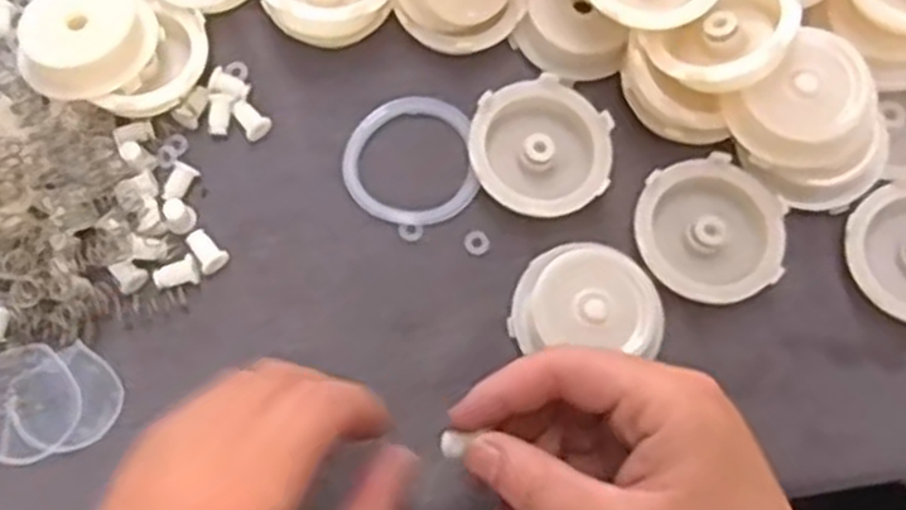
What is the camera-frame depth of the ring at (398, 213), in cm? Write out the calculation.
Edge pixels: (341, 176), (475, 176)
Real size across the line of sight ~ 5.3 cm
Size in pixels = 475 - 341 = 134 px
Focal length ~ 960 px
Depth = focal length * real size / size in pixels = 960 * 5.3 / 134 = 38.0 cm
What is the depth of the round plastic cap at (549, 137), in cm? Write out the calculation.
Edge pixels: (467, 146), (612, 146)
Real size across the line of sight ~ 5.6 cm
Size in pixels = 612 - 467 = 145 px
Depth = focal length * real size / size in pixels = 960 * 5.6 / 145 = 37.1 cm
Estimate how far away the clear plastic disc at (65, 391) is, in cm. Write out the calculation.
Edge pixels: (7, 400), (124, 400)
Real size across the line of sight ~ 4.1 cm
Size in pixels = 124 - 7 = 117 px
Depth = focal length * real size / size in pixels = 960 * 4.1 / 117 = 33.6 cm
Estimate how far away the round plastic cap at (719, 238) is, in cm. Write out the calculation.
Edge pixels: (633, 232), (786, 232)
Real size across the line of sight ~ 5.7 cm
Size in pixels = 786 - 633 = 153 px
Depth = focal length * real size / size in pixels = 960 * 5.7 / 153 = 35.8 cm
